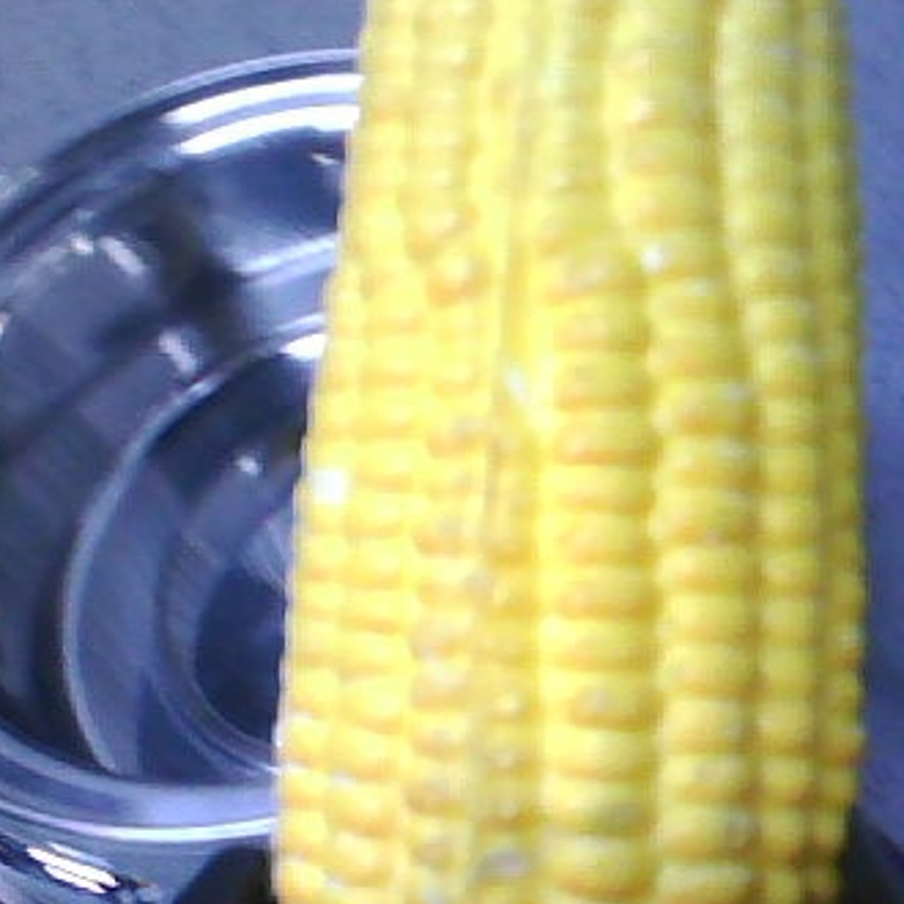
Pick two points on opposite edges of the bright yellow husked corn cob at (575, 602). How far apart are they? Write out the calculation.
True span ≈ 4.3 cm
Opposite edges: (294, 602), (861, 602)
Span in the image = 861 - 294 = 567 px
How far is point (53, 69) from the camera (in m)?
0.653
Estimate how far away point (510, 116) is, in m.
0.099
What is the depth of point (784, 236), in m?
0.101
